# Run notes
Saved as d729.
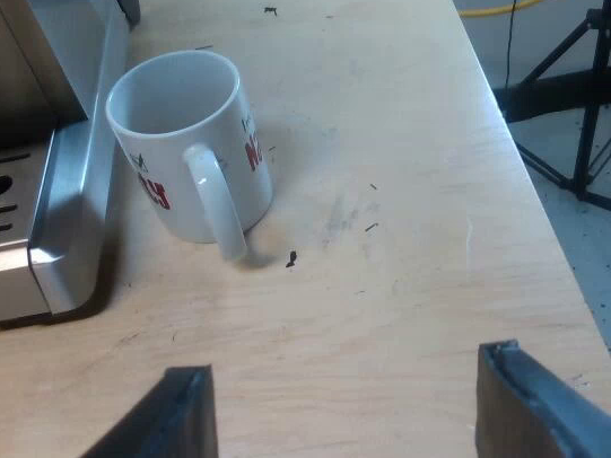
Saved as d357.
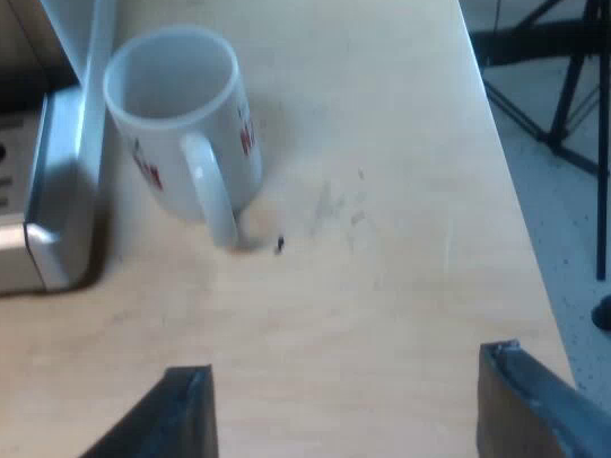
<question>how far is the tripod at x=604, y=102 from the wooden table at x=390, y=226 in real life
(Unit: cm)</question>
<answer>93.1cm</answer>
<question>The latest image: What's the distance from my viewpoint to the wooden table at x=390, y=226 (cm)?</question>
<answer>46.2cm</answer>
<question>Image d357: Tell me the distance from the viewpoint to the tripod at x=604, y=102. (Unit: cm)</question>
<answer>122.9cm</answer>
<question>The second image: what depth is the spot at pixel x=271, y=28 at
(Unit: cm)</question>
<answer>58.5cm</answer>
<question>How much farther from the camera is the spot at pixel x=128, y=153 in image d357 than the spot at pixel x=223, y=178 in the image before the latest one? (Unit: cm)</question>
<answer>13.1cm</answer>
